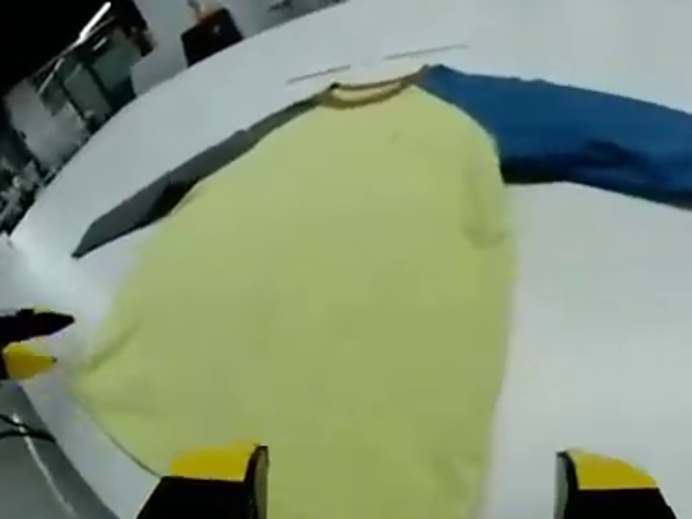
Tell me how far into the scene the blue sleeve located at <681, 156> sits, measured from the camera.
Roughly 18.1 centimetres.
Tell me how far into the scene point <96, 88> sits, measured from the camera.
Roughly 421.6 centimetres.
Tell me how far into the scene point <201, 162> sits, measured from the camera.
Roughly 49.2 centimetres.
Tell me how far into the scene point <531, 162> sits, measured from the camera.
Roughly 23.4 centimetres.
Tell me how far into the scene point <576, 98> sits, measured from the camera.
Roughly 26.4 centimetres.
